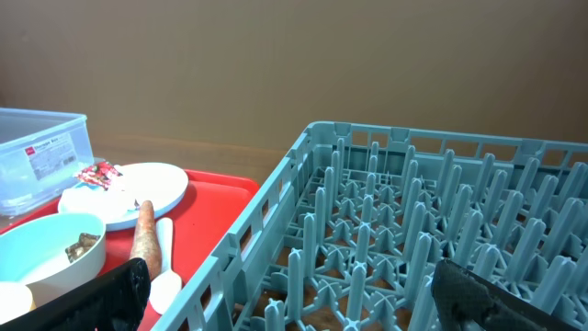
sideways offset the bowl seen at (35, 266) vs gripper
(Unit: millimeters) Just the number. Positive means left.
305
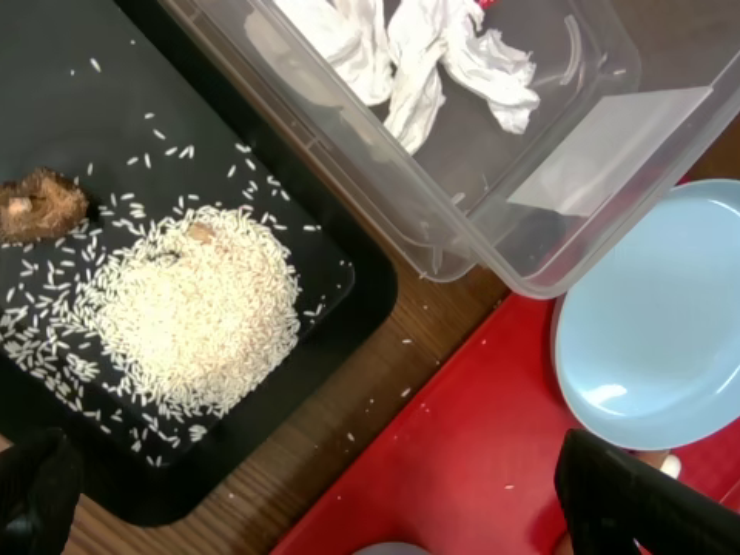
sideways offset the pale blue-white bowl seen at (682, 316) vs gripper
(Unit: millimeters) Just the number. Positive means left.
-256
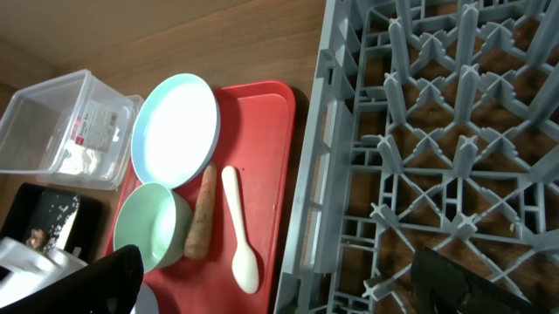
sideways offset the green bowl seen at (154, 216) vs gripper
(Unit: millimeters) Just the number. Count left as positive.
182
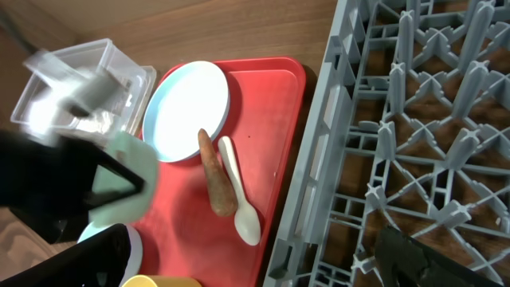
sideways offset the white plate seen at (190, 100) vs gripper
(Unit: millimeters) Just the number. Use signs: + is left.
112
